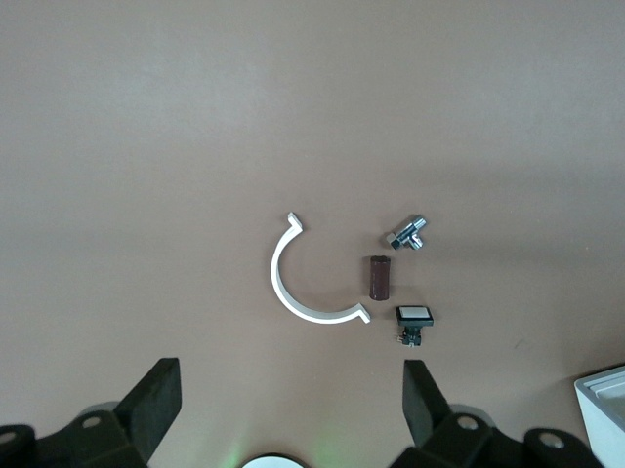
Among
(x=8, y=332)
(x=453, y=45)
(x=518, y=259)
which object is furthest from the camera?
(x=8, y=332)

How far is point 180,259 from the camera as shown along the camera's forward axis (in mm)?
575

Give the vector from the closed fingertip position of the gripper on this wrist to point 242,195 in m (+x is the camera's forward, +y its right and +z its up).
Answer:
(0.380, -0.094, 0.124)

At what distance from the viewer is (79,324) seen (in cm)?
61.3

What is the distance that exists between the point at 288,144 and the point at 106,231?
1.001 ft

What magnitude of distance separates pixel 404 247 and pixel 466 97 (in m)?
0.218

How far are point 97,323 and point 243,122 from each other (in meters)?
0.404

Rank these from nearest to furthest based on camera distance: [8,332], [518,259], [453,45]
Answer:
1. [453,45]
2. [518,259]
3. [8,332]

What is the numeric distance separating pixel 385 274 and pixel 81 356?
52.2 centimetres

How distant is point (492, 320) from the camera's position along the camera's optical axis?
58.3 cm

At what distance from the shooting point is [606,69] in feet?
1.577

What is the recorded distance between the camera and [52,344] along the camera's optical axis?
2.053 feet

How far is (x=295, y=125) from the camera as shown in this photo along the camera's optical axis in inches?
20.24

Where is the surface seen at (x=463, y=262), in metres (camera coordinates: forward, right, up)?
(0.559, 0.219, -0.036)

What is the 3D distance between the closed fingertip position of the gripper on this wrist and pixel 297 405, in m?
0.525

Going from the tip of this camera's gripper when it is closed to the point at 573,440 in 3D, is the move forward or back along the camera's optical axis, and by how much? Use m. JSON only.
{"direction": "back", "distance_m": 0.070}

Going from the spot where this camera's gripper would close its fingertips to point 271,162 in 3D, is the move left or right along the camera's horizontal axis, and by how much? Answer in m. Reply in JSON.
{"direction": "left", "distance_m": 0.051}

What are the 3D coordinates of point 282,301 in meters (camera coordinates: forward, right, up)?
(0.562, -0.049, -0.094)

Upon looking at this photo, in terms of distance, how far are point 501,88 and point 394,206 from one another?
0.206 metres

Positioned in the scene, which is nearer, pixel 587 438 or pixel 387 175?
pixel 387 175

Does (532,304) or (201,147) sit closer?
(201,147)

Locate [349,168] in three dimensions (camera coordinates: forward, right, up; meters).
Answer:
(0.527, 0.047, 0.098)

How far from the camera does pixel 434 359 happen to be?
23.88 inches

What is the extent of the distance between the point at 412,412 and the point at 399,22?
48.3 centimetres

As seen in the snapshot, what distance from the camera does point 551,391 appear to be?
2.018 feet

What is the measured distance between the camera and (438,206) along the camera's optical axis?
0.537m

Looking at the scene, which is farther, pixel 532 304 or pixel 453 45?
pixel 532 304
